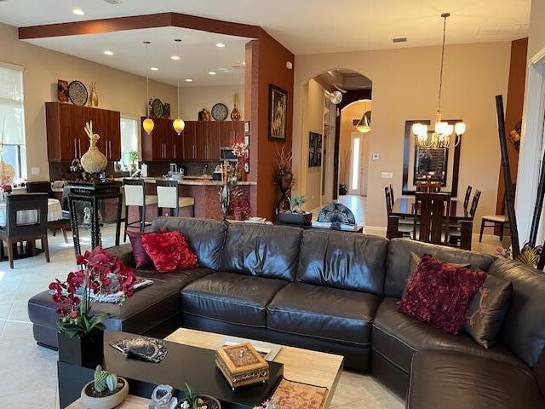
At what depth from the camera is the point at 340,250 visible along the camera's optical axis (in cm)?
323

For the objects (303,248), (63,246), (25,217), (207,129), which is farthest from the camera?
(207,129)

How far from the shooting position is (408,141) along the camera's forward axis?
7.66 m

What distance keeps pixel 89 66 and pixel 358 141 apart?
1045 cm

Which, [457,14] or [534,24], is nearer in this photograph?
[534,24]

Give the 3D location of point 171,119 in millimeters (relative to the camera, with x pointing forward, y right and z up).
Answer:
(10586, -2663, 2236)

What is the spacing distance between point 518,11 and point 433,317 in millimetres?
5187

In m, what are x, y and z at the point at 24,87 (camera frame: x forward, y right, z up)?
(6.68, -4.14, 1.95)

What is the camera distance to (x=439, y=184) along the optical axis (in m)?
6.38

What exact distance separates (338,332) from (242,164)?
177 inches

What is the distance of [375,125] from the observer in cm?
786

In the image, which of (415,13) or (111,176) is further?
(111,176)

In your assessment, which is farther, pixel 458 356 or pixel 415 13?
pixel 415 13

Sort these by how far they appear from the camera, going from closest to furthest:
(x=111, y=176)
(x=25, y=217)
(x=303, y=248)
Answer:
(x=303, y=248) < (x=25, y=217) < (x=111, y=176)

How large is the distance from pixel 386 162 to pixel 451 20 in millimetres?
2732

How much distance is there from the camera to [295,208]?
13.4 feet

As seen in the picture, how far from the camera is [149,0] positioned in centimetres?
522

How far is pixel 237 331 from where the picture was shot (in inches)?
114

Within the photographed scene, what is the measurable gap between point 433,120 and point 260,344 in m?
6.50

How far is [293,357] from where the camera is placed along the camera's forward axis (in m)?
2.14

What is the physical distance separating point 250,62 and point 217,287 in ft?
14.8

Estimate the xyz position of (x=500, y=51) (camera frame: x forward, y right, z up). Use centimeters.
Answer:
(699, 397, 266)

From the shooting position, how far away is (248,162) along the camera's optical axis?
671 centimetres
